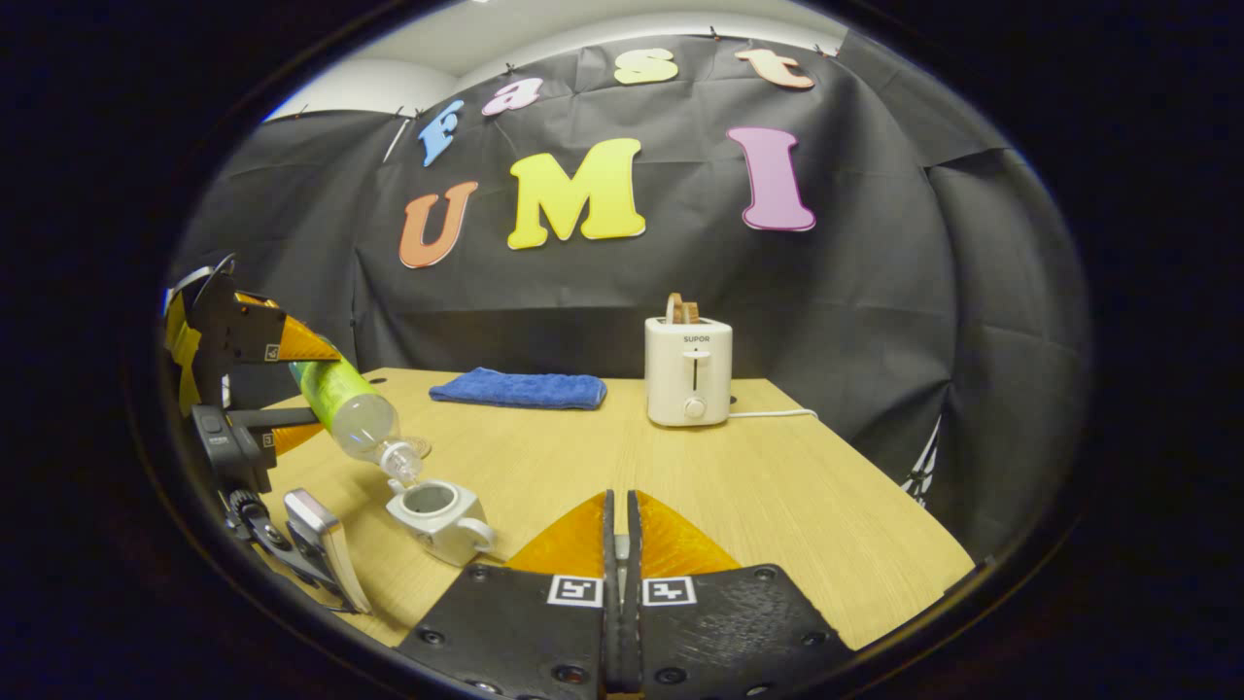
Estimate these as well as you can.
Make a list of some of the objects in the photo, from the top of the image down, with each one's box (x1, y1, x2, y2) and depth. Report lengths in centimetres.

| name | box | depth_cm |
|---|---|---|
| pink letter | [727, 127, 815, 230] | 49.4 |
| yellow letter | [507, 138, 645, 250] | 60.9 |
| orange letter | [399, 181, 478, 268] | 75.0 |
| white toaster | [644, 317, 733, 427] | 42.2 |
| blue towel | [430, 368, 606, 409] | 58.9 |
| white mug | [387, 479, 496, 567] | 15.2 |

